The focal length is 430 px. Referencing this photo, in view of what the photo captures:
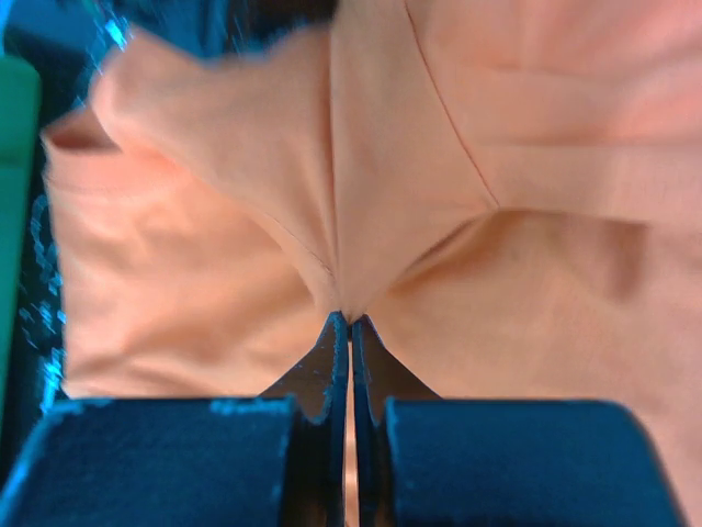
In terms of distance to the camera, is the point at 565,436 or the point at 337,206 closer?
the point at 565,436

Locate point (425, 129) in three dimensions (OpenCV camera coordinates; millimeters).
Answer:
(25, -50, 154)

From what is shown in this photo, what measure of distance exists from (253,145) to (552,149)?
10.7 centimetres

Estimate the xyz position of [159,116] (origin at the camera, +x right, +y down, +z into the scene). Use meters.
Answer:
(-0.076, -0.059, 0.165)

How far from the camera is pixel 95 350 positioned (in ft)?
0.699

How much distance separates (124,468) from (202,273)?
0.559 feet

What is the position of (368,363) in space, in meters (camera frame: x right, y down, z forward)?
(0.003, 0.022, 0.098)

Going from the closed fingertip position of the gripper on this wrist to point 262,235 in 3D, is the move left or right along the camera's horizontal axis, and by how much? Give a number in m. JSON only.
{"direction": "left", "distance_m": 0.038}

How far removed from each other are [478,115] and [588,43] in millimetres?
39

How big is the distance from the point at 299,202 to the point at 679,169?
0.127 metres

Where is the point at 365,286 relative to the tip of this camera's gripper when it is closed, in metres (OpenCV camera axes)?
(0.006, -0.013, 0.017)

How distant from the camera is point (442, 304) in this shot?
0.171 m

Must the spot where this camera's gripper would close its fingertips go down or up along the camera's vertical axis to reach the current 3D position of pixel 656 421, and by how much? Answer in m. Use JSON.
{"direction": "down", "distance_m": 0.033}

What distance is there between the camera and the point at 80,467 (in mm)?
31

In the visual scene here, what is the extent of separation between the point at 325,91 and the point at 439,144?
0.153ft

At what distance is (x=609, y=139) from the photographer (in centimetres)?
14.0

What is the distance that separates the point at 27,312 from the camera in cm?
25.1

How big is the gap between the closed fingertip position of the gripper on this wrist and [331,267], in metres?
0.026

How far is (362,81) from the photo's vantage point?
15.5 centimetres

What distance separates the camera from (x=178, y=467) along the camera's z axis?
3.1 cm

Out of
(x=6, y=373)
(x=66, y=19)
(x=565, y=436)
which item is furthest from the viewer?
(x=6, y=373)

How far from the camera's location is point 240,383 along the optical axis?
0.198 meters

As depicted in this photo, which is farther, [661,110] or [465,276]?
[465,276]

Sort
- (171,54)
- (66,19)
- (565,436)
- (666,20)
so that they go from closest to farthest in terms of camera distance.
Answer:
(565,436)
(666,20)
(171,54)
(66,19)

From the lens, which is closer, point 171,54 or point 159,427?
point 159,427

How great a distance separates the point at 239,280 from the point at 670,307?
0.163 metres

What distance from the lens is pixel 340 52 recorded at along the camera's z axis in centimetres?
15.4
